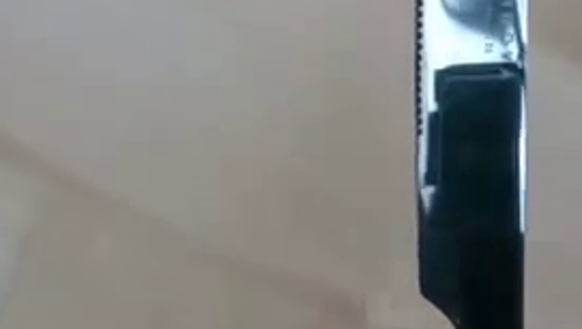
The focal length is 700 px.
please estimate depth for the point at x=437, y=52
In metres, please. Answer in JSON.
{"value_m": 0.097}
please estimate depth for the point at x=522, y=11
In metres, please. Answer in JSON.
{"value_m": 0.095}
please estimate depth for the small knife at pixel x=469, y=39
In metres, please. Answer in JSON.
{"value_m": 0.096}
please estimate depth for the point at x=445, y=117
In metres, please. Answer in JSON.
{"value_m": 0.096}
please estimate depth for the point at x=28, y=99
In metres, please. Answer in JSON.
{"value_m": 0.199}
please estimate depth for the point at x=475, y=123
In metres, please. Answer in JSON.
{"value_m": 0.095}
